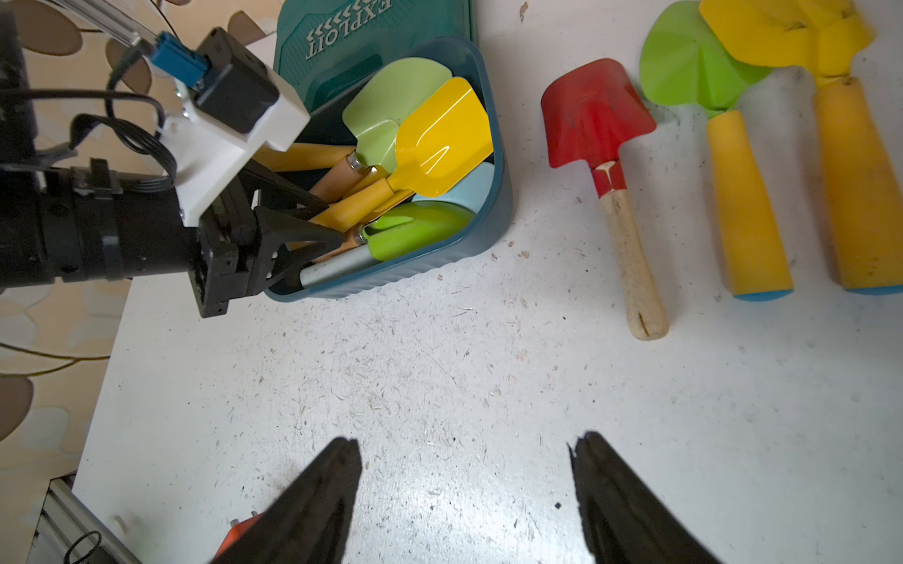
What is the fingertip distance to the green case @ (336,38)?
377 millimetres
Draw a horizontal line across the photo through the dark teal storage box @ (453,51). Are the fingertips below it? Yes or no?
yes
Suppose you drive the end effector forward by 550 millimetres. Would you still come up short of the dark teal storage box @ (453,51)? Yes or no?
no
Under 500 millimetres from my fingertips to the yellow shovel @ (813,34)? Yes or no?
yes
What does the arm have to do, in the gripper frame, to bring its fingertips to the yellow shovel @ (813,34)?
right 196 millimetres, up 122 millimetres, forward 152 millimetres
